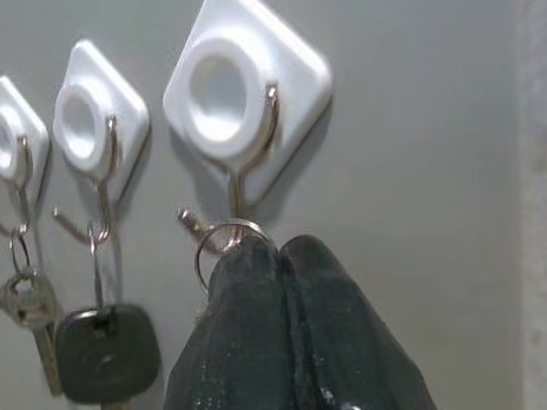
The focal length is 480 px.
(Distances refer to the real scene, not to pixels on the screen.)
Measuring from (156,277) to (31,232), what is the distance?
0.278 feet

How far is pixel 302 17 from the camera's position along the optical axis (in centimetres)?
10.7

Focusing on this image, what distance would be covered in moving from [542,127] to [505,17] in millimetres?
20

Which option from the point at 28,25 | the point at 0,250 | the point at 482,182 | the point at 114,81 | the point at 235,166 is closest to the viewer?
the point at 482,182

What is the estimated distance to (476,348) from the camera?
0.321 feet

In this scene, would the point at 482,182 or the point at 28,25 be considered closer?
the point at 482,182

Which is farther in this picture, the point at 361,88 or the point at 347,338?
the point at 361,88

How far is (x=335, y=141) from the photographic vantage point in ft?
0.354

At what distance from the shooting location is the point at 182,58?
0.417ft

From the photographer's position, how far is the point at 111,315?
15.3 centimetres

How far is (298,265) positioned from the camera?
92 mm

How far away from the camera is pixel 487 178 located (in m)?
0.091

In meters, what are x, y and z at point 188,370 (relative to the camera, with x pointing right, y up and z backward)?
(-0.011, -0.022, -0.062)

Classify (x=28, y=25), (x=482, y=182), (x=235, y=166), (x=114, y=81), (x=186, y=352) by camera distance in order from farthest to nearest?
1. (x=28, y=25)
2. (x=114, y=81)
3. (x=235, y=166)
4. (x=482, y=182)
5. (x=186, y=352)

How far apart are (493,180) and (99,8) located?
125 millimetres

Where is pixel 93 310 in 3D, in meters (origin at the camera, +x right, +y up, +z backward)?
(-0.060, -0.035, -0.153)

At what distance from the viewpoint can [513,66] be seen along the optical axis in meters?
0.086

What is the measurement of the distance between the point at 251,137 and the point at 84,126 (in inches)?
2.80

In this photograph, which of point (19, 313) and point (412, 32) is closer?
point (412, 32)

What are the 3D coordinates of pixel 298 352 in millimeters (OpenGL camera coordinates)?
(4, -21, -66)

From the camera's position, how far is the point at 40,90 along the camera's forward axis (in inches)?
7.01

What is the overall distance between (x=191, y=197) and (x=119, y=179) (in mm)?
33
